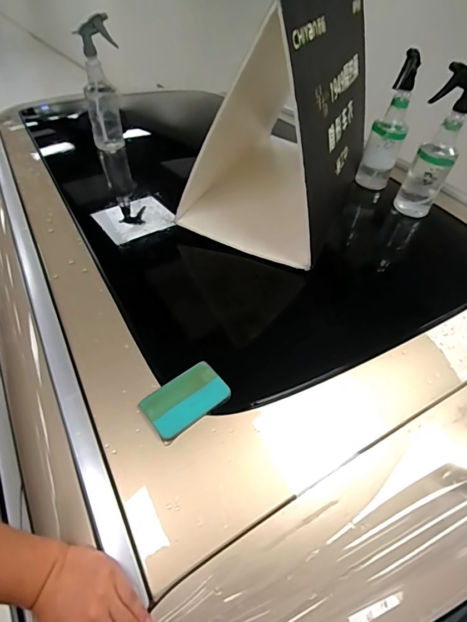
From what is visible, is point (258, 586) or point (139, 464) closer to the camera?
point (258, 586)

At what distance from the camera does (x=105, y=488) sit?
498mm

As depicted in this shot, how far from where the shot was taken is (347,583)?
0.462 metres

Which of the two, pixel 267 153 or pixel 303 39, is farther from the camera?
pixel 267 153

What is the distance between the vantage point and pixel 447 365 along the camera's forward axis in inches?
26.06

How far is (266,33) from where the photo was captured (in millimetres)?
555

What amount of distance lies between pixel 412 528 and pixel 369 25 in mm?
2468

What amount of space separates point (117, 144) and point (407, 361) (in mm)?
992

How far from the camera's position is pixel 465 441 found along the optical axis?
22.48 inches

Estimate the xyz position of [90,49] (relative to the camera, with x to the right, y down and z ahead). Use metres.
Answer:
(-0.382, -0.700, 1.041)

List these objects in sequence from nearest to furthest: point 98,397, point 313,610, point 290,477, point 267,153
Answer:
point 313,610
point 290,477
point 98,397
point 267,153

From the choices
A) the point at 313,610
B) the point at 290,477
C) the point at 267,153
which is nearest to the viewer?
the point at 313,610

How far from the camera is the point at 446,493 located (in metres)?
0.523

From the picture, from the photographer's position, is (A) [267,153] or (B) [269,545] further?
(A) [267,153]

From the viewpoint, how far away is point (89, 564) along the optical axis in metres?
0.421

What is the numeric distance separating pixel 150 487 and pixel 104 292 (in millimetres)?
353

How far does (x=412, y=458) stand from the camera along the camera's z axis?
54.5 centimetres

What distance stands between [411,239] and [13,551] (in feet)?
3.421

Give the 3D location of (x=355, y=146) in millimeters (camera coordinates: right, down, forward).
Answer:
(321, -432, 1022)

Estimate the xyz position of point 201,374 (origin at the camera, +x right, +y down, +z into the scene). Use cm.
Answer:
(-4.9, 9.7, 59.2)

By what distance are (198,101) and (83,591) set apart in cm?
180.4

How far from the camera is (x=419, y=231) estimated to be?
1024 mm

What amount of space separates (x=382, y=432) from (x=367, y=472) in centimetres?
6.9
